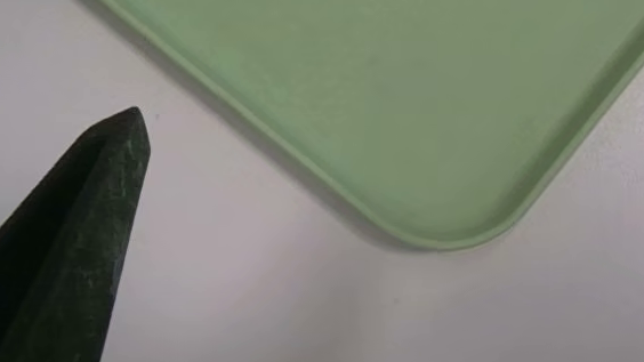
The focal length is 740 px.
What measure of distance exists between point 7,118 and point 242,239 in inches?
3.86

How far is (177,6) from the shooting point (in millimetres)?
265

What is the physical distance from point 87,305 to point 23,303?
0.015 metres

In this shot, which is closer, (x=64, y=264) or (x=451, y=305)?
(x=64, y=264)

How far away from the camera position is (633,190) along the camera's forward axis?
0.807ft

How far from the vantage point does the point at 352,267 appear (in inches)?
10.16

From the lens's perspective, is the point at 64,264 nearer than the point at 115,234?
Yes

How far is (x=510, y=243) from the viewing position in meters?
0.251

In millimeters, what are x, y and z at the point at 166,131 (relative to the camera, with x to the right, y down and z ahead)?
(-55, -18, 267)

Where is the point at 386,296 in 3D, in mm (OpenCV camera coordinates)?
(23, 40, 256)

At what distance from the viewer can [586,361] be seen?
247 mm

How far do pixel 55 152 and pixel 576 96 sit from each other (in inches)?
7.29

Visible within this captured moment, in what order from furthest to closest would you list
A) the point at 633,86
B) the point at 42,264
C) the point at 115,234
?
the point at 633,86
the point at 115,234
the point at 42,264

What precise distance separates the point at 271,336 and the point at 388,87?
9.6 centimetres

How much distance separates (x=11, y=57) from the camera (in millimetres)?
275

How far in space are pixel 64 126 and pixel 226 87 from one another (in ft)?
0.204

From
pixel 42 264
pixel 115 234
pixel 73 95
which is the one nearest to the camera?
pixel 42 264

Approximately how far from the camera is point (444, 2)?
0.831 feet

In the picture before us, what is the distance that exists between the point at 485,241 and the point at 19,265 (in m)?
0.182

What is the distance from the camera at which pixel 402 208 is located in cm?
25.4

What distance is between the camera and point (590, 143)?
24.8 centimetres

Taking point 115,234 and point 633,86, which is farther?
point 633,86

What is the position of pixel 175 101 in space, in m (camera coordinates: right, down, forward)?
(-0.052, -0.029, 0.267)
